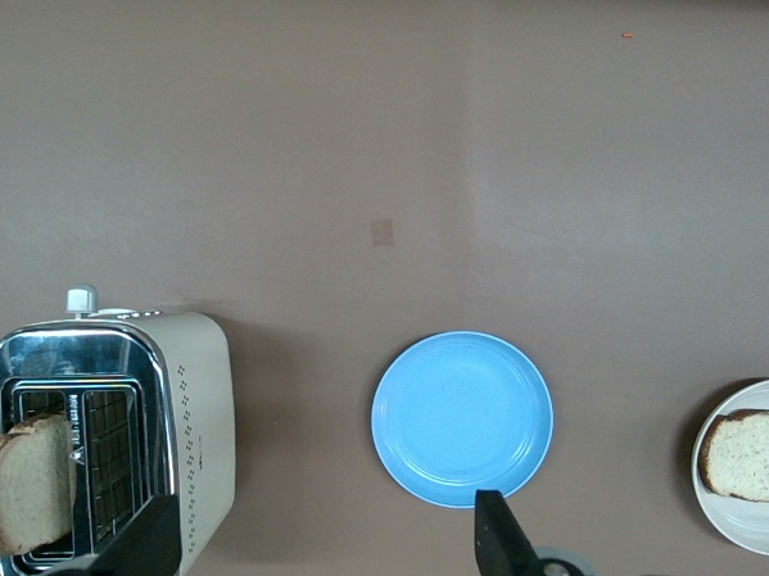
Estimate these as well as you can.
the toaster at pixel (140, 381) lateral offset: left: 0.167 meters
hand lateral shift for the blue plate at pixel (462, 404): right: 0.123 meters
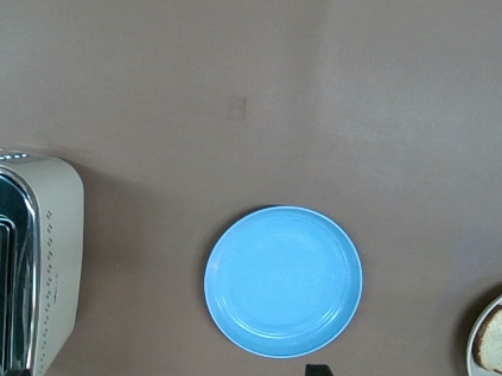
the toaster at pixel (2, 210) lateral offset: left: 0.163 meters
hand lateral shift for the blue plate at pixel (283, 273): right: 0.115 meters
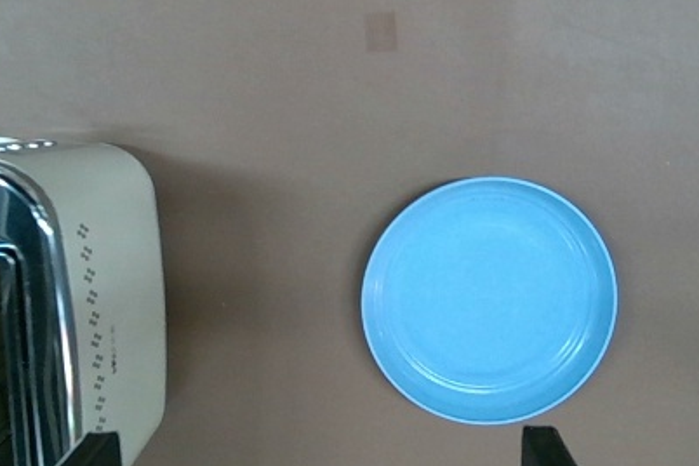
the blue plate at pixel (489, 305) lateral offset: right: 0.106 meters
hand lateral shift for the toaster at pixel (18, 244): left: 0.177 meters
